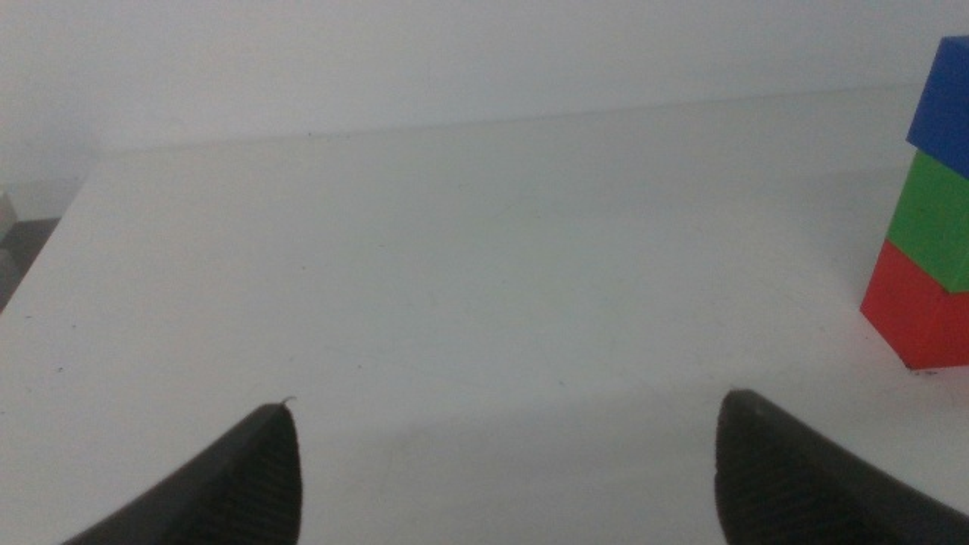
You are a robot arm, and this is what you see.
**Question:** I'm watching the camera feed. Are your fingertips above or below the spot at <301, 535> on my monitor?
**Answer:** above

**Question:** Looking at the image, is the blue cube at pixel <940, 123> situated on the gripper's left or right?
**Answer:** right

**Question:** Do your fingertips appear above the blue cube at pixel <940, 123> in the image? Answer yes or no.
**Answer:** no

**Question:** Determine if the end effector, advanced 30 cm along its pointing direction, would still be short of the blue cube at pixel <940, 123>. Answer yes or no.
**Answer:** no

